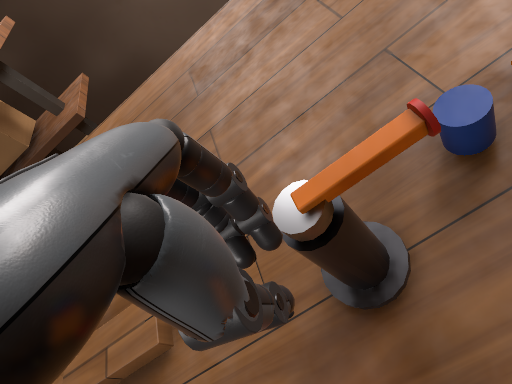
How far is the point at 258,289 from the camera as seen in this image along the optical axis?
13.2 centimetres

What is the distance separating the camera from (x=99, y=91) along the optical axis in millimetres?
2090

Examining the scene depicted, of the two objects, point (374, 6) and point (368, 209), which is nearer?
point (368, 209)

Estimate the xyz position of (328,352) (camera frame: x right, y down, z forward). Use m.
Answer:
(0.071, 0.157, 0.328)

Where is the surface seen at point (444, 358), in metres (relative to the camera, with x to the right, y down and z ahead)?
(0.154, 0.136, 0.274)

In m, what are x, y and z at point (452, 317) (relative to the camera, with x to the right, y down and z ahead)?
(0.166, 0.106, 0.284)

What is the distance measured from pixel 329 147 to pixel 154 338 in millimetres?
337

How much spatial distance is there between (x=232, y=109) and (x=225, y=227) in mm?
465

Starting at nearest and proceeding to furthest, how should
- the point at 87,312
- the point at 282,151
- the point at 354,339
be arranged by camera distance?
the point at 87,312 → the point at 354,339 → the point at 282,151

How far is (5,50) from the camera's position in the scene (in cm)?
179.8

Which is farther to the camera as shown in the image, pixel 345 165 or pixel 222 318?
pixel 345 165

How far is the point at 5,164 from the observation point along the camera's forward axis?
143.4 centimetres

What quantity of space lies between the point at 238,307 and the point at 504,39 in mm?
438

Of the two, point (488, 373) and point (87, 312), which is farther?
point (488, 373)

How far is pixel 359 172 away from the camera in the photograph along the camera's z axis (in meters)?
0.226

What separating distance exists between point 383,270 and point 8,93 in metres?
2.345

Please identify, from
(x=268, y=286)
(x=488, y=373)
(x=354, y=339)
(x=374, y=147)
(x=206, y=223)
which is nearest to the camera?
(x=206, y=223)

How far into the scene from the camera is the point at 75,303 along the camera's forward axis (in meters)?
0.062

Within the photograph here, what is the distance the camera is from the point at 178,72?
2.733ft

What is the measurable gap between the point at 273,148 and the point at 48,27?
188.5 cm

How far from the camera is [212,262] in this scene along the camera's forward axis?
95 mm

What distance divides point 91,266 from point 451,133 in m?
0.339

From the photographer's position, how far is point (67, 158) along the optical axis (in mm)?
85
